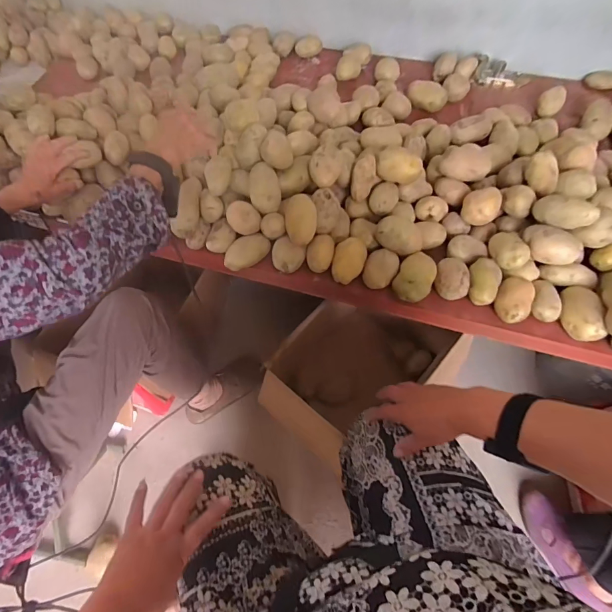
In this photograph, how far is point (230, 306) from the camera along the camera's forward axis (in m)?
1.035

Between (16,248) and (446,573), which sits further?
(16,248)

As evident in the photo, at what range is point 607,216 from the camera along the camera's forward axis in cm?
71.1

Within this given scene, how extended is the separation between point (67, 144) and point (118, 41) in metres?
0.492

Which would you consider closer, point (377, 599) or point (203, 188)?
point (377, 599)

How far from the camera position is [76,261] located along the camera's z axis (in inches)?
16.70

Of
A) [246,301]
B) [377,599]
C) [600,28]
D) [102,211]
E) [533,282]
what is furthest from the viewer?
[600,28]

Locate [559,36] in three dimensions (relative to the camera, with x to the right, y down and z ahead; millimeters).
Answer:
(671, -723, 1208)

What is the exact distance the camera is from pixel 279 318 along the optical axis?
3.403ft

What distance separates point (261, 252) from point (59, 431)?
44.9 cm

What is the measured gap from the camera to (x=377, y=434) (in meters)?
0.581

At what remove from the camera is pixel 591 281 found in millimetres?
721

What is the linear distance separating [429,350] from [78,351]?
858mm

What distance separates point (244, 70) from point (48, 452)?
3.132ft

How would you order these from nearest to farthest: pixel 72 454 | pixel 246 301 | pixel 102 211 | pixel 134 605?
pixel 134 605 → pixel 102 211 → pixel 72 454 → pixel 246 301

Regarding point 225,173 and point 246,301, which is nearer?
point 225,173

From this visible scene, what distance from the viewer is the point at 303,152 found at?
76.1cm

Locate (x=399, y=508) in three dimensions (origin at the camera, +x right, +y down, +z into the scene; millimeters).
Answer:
(118, 268, 513)

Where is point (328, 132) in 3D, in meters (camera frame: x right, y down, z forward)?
(0.038, -0.367, 0.868)

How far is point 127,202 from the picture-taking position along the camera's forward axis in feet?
1.560

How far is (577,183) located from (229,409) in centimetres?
84.0

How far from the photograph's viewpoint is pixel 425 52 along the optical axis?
1.165 meters

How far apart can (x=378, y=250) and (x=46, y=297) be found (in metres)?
0.531
